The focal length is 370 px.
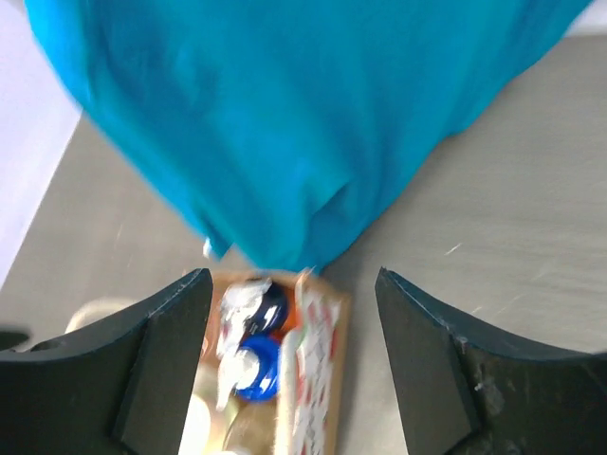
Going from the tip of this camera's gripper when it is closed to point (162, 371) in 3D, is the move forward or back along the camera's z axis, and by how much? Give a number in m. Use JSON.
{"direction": "back", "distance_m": 0.050}

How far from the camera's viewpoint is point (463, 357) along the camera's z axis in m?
0.071

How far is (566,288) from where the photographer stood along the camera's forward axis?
0.379 metres

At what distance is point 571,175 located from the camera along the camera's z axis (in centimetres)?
41.1

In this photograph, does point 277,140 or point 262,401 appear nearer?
point 277,140

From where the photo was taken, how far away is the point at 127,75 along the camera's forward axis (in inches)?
5.75

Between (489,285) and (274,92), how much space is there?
333 mm

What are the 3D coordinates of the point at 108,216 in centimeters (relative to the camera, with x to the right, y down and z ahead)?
(-33.6, -2.7, 65.6)

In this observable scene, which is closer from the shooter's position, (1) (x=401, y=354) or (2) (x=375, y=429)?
(1) (x=401, y=354)

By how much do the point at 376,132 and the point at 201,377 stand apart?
0.851 feet

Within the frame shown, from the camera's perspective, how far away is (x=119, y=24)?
0.137 m

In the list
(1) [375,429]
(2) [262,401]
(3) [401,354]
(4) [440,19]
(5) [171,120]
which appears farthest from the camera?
(1) [375,429]

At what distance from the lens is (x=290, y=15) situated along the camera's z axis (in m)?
0.193

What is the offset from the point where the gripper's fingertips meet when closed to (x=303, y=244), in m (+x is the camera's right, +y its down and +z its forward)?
(0.006, -0.009, 0.131)

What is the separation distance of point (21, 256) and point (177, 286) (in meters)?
0.768

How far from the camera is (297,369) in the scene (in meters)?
0.305

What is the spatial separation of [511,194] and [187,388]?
42.8 centimetres

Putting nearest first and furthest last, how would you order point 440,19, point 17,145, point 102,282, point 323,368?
point 440,19, point 323,368, point 102,282, point 17,145

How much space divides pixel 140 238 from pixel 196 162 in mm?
478

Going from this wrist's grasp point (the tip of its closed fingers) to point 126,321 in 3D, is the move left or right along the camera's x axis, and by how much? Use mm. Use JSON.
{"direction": "left", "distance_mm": 40}

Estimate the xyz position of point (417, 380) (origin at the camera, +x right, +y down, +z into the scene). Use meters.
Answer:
(0.032, 0.040, 0.100)

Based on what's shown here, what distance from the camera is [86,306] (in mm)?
589

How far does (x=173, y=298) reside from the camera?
0.358 ft

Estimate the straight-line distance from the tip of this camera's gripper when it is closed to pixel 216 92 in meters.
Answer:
0.096

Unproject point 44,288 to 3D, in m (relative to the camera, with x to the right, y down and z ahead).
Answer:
(-0.452, 0.101, 0.656)

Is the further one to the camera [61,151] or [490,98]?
[61,151]

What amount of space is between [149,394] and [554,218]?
0.449 metres
